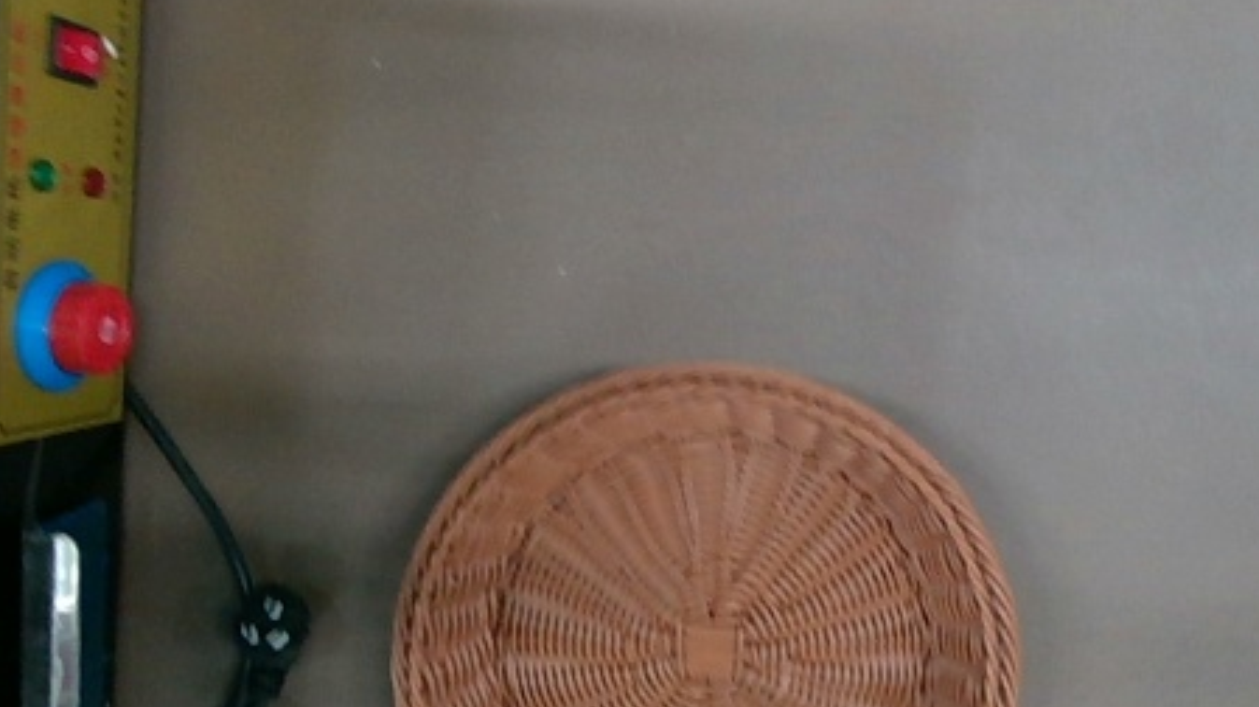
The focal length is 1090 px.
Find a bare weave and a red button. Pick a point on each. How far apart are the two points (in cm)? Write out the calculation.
Bare weave: at (708, 655), depth ≈ 55.0 cm
Red button: at (85, 329), depth ≈ 47.1 cm
Gap in the image plane ≈ 31.1 cm
Depth gap = 55.0 - 47.1 = 7.9 cm
Straight-line distance = √(gap in the image plane² + depth gap²) = √(31.1² + 7.9²) = 32.1 cm
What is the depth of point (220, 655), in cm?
56.2
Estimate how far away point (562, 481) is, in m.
0.54
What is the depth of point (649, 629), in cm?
54.9
